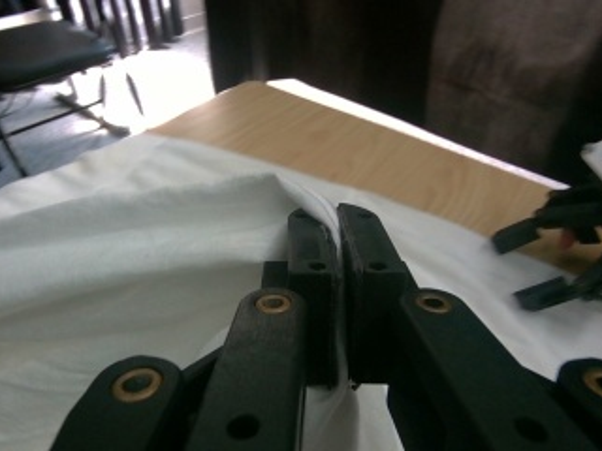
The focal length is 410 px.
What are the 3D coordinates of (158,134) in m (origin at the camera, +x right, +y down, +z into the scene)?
(-0.187, -0.120, 0.532)

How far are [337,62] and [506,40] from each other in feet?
1.95

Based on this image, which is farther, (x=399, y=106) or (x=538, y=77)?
(x=399, y=106)

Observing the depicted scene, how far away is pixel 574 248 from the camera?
393 millimetres

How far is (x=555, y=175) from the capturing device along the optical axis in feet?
4.10

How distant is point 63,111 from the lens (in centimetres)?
179.8

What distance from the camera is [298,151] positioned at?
51.3 cm

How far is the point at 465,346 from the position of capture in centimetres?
6.2

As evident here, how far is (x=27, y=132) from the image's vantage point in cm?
167.6

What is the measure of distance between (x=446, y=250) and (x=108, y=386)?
37.0 cm

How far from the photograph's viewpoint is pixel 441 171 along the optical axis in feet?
1.60

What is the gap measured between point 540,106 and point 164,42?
205.9 centimetres

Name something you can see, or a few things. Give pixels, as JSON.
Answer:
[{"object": "white fabric", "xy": [177, 215]}]

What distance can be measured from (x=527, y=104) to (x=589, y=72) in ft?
0.54

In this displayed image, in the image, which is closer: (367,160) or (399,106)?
(367,160)

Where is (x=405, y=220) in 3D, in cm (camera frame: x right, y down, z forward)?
(10.6, -0.5, 41.9)

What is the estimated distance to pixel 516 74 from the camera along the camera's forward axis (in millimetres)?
1166

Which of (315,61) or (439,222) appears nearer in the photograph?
(439,222)
